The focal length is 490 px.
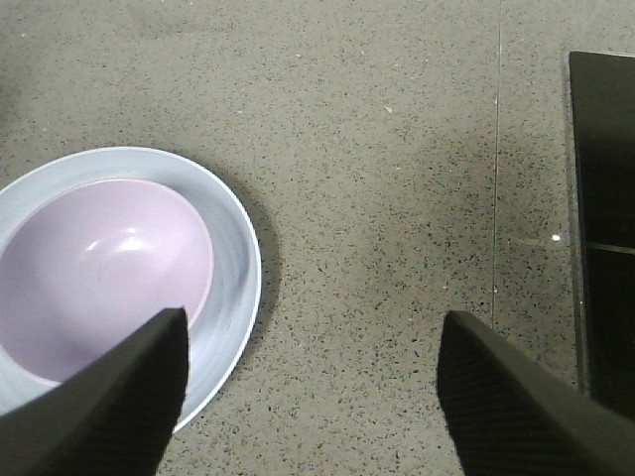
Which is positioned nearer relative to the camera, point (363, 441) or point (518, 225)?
point (363, 441)

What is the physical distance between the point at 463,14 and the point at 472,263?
26.3 centimetres

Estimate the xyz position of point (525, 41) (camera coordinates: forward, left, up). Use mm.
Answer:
(458, -192, 168)

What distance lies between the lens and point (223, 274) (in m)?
0.35

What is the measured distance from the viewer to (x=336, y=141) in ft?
1.34

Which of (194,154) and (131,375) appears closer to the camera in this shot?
(131,375)

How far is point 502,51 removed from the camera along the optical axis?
0.45m

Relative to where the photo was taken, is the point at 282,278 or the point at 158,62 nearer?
the point at 282,278

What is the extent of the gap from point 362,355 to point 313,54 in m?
0.28

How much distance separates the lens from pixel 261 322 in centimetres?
33.9

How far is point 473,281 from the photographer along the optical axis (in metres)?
0.35

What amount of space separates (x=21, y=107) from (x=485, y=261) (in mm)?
415

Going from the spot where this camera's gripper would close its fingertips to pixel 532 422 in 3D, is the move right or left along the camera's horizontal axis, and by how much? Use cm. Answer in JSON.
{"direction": "right", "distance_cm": 3.2}

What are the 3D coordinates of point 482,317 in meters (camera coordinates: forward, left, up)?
(0.337, -0.113, -0.065)

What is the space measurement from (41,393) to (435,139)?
339 mm

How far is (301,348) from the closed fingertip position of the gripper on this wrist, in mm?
217

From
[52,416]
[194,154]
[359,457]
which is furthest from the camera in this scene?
[194,154]

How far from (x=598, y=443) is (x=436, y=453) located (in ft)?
0.85

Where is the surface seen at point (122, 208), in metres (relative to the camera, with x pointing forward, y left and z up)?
(0.342, 0.135, 0.010)

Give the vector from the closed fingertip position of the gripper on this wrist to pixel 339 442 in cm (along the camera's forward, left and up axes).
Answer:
(18.2, -1.4, -10.5)

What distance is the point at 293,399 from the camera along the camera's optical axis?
0.32m

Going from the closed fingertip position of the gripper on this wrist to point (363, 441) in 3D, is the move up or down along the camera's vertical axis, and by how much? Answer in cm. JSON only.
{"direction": "down", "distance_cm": 10.4}

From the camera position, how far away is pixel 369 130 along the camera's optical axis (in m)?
0.41

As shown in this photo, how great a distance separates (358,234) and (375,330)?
7.4 centimetres

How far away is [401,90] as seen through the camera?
434 millimetres

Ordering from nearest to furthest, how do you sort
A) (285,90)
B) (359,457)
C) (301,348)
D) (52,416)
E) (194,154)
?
1. (52,416)
2. (359,457)
3. (301,348)
4. (194,154)
5. (285,90)

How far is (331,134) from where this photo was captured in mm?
413
